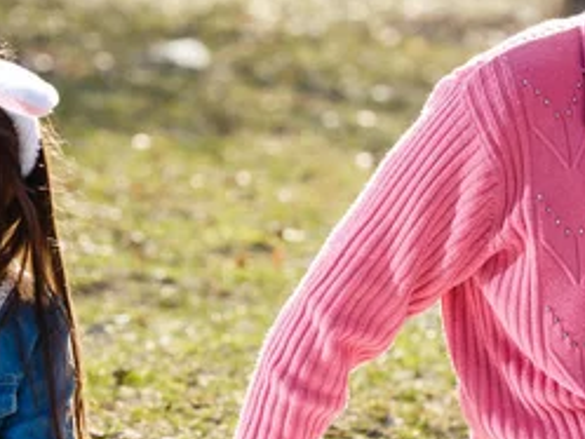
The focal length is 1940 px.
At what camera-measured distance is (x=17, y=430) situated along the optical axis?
3.19 metres

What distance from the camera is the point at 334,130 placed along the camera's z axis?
392 inches

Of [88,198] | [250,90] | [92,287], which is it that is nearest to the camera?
[92,287]

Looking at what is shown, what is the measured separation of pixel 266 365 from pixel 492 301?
1.37 ft

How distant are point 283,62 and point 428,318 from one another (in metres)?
5.61

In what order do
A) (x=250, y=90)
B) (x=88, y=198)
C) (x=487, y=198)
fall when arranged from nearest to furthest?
(x=487, y=198)
(x=88, y=198)
(x=250, y=90)

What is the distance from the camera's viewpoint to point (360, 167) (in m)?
9.00

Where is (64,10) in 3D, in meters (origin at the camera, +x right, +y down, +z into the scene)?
(-1.53, -1.40, 13.05)

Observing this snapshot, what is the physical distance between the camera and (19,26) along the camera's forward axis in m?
12.1

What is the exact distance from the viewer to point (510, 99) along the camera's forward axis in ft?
11.0

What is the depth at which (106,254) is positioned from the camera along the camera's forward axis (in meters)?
6.97

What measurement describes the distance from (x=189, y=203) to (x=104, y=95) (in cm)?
240

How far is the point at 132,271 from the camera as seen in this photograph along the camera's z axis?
676 cm

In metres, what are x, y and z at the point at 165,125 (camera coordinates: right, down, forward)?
(-0.63, -0.47, 9.63)

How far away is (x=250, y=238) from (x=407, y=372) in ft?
5.74

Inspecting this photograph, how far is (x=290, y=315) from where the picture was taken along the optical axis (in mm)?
3460

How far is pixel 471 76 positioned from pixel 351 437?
6.17 ft

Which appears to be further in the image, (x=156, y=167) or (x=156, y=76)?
(x=156, y=76)

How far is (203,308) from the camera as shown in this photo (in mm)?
6339

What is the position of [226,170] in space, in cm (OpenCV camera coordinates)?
(-30, -22, 871)

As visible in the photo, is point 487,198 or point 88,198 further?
point 88,198

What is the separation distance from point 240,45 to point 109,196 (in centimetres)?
464

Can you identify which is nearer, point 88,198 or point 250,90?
point 88,198
